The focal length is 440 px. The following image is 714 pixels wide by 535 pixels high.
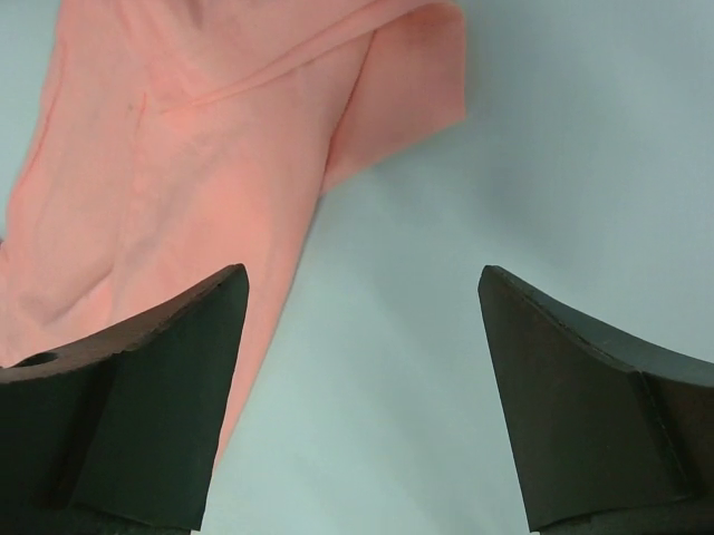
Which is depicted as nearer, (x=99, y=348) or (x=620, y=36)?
(x=99, y=348)

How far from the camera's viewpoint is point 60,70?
29.2 cm

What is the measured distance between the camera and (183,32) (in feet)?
0.789

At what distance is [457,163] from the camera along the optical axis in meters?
0.205

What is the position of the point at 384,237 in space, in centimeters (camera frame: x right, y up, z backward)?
(1.2, 1.7, -23.4)

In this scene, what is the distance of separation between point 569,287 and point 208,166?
8.41 inches

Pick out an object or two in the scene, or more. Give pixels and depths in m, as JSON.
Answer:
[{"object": "shirt", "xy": [190, 167], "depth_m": 0.272}]

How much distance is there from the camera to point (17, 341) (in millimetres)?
446

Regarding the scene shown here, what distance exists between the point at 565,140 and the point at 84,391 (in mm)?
190

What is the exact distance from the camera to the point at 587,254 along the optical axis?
0.196 meters

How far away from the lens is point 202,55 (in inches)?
9.48

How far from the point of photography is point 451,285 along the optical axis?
0.748 ft

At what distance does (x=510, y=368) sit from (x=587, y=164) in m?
0.115

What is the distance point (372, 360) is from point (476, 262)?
0.303ft

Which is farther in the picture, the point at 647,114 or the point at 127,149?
the point at 127,149

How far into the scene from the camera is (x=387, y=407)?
0.904 ft

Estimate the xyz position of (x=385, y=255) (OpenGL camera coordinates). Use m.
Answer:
(0.013, 0.007, -0.238)

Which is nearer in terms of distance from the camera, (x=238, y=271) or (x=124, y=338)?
(x=124, y=338)
